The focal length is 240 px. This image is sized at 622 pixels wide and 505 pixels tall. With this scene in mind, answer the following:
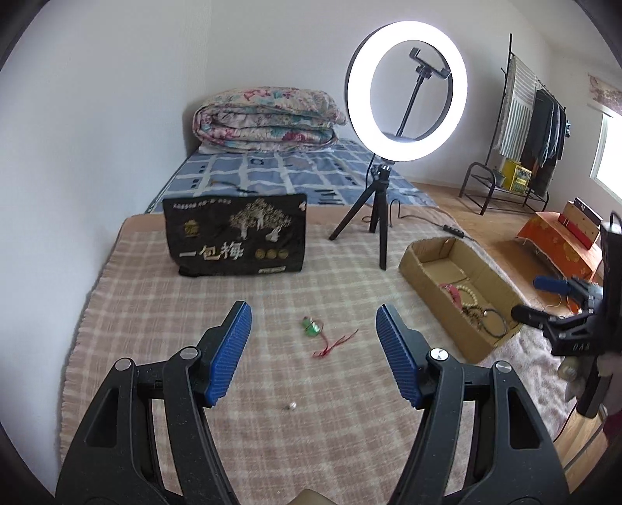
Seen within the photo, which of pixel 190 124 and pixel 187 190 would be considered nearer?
pixel 187 190

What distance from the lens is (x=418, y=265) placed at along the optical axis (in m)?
0.394

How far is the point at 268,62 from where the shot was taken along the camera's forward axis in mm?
1173

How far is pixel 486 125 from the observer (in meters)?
1.673

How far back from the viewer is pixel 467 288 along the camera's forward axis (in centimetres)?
42.1

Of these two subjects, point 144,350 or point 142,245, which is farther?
point 142,245

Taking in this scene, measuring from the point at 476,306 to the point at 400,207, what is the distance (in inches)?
16.21

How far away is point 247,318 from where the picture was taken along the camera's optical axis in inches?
4.35

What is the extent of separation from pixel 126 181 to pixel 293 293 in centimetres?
51.7

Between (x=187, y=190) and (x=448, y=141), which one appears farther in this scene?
(x=448, y=141)

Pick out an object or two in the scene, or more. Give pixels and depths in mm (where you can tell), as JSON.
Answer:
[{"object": "black printed bag", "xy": [237, 237], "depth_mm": 382}, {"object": "folded quilt", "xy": [268, 117], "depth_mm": 1004}, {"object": "small pearl", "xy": [292, 405], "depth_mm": 240}, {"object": "red cord", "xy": [325, 351]}]

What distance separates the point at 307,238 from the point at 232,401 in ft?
1.197

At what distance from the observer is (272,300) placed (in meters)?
0.374

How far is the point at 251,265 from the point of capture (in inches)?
15.93

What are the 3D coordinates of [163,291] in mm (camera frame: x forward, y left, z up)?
(349, 255, -81)

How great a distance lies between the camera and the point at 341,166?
1028 mm

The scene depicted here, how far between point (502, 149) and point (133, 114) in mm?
2353

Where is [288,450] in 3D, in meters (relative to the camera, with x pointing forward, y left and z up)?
(0.195, 0.026, -0.232)
